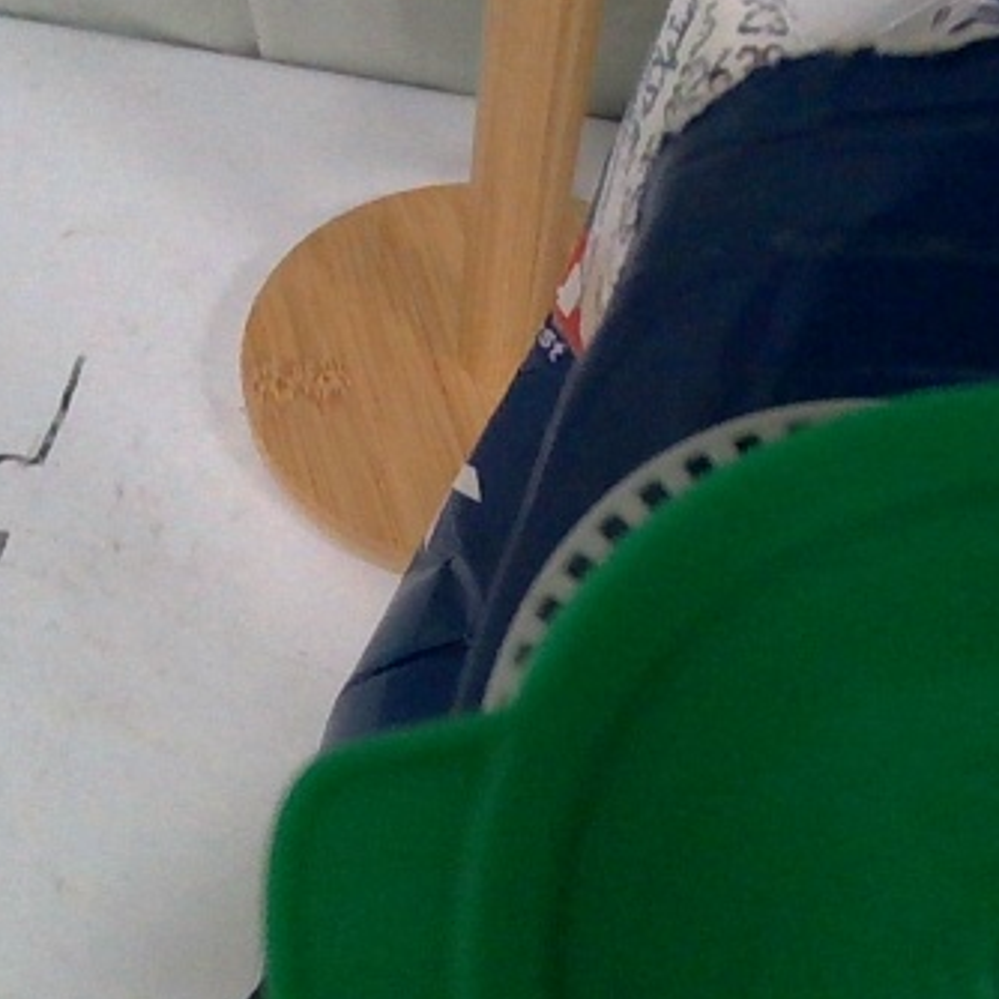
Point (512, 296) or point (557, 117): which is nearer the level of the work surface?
point (512, 296)
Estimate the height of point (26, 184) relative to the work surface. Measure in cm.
0.0
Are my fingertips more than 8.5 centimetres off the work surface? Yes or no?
Yes
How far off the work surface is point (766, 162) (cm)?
19.1
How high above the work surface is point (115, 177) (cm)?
0.0
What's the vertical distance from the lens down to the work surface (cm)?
23.5
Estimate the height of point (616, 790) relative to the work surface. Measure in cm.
18.2
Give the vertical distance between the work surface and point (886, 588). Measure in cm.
18.9
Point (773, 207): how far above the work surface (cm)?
19.1
